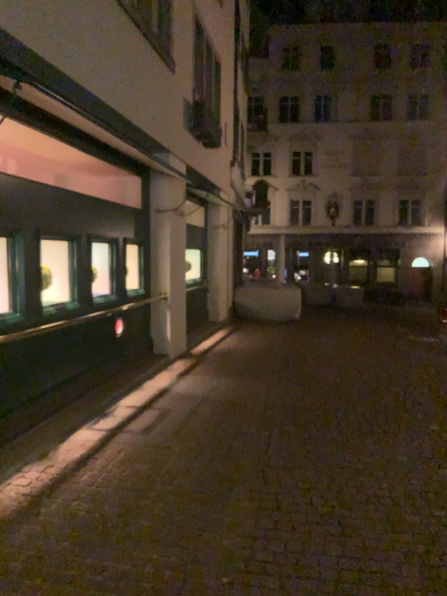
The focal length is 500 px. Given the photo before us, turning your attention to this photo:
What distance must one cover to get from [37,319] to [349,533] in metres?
3.06

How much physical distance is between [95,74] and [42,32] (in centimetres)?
85

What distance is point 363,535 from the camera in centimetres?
290

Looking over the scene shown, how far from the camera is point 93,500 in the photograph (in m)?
3.18

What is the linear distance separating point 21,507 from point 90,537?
569 millimetres

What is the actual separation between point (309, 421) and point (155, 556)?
98.2 inches

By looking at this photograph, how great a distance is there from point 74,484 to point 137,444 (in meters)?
0.76

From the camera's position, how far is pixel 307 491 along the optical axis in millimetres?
3424

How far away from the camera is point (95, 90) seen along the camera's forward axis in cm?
465

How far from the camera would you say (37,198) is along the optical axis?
4.36 metres

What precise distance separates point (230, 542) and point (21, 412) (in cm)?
224

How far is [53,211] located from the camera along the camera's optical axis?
467 cm

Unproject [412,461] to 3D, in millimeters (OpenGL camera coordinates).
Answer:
(1510, -1350, -3992)

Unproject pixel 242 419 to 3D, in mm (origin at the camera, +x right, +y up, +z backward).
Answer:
(188, -1227, -4820)

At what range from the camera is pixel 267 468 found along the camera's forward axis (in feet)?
12.4

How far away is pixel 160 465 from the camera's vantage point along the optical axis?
12.2ft

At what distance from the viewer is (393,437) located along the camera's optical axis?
450 centimetres

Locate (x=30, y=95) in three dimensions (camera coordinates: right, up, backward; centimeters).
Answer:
(-135, 138, -352)
